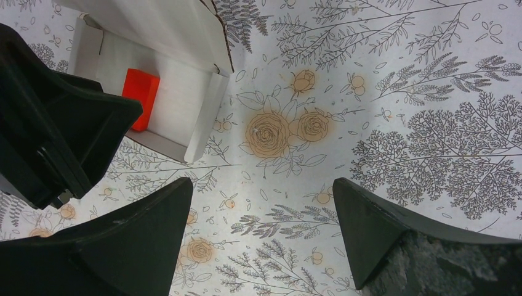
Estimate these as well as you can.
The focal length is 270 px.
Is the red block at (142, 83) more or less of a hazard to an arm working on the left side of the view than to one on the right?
more
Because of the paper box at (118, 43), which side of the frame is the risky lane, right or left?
left
